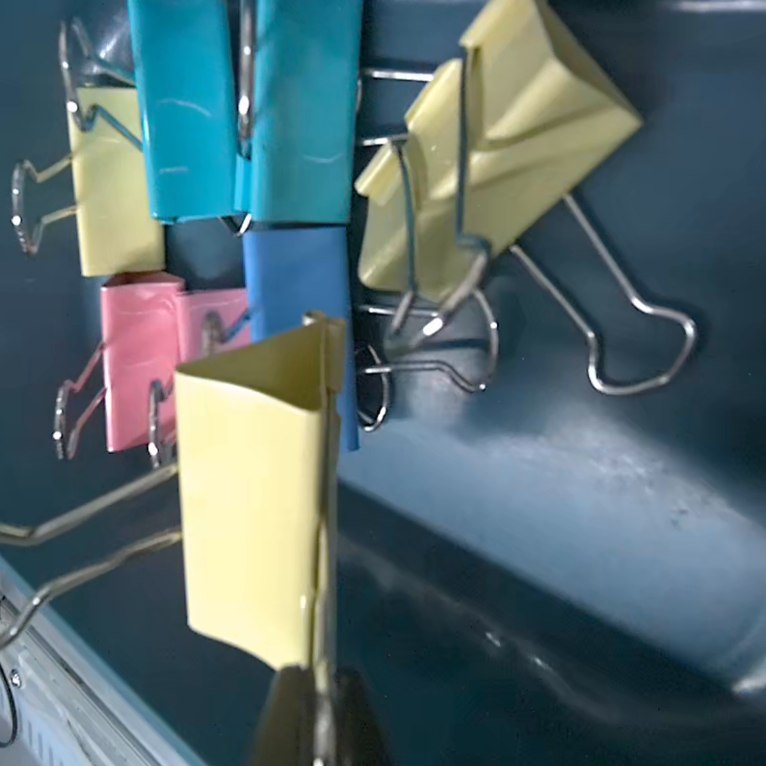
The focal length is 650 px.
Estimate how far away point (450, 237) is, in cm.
13.0
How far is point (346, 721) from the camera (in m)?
0.081
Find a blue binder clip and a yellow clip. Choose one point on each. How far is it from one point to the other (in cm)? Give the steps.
Blue binder clip: pixel (302, 6), depth ≈ 13.7 cm
Yellow clip: pixel (256, 396), depth ≈ 10.4 cm
Difference in the image plane ≈ 7.4 cm
Depth difference = 13.7 − 10.4 = 3.3 cm
Total distance = √(difference in the image plane² + depth difference²) = √(7.4² + 3.3²) = 8.1 cm
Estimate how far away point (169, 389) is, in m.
0.206
